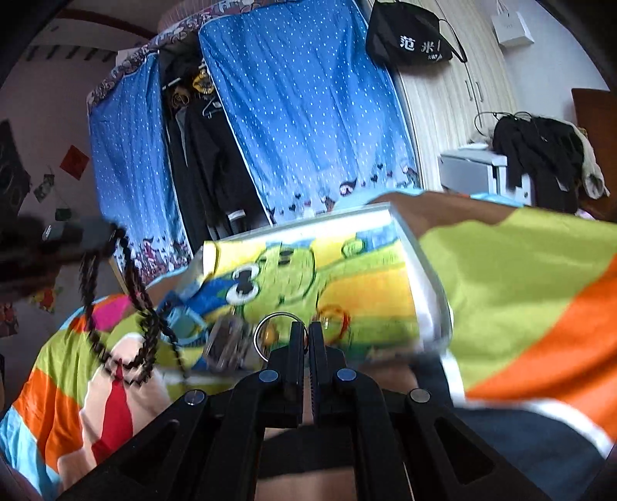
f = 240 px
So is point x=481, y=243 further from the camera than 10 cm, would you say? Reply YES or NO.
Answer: YES
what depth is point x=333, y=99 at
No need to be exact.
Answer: 73 cm
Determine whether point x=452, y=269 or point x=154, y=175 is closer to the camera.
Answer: point x=452, y=269
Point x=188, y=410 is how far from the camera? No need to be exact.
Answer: 6 cm
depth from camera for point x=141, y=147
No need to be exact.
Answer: 82 cm
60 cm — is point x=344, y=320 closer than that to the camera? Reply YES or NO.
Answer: YES
